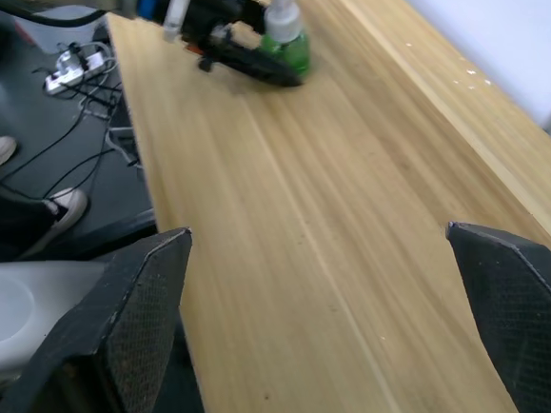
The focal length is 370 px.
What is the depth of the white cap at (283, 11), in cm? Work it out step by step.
True size ≈ 3.0 cm
Edges: (265, 15), (299, 9)
Apparent size = sqrt((299 - 265)^2 + (15 - 9)^2) = 35 px
Depth = focal length * true size / apparent size = 370 * 3.0 / 35 = 31.7 cm
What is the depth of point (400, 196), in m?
0.283
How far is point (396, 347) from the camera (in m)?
0.232
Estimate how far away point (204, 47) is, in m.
0.312
